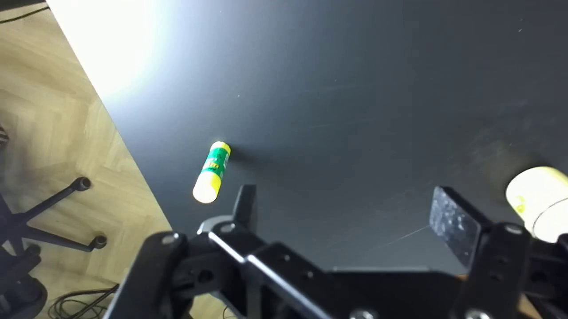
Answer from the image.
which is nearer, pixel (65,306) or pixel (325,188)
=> pixel (325,188)
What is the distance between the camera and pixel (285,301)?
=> 84 mm
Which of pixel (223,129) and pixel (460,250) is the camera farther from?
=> pixel (223,129)
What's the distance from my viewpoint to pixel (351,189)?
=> 557 mm
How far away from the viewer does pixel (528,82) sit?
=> 450 mm
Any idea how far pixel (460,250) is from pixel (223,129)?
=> 407 mm
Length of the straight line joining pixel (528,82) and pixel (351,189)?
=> 294 mm
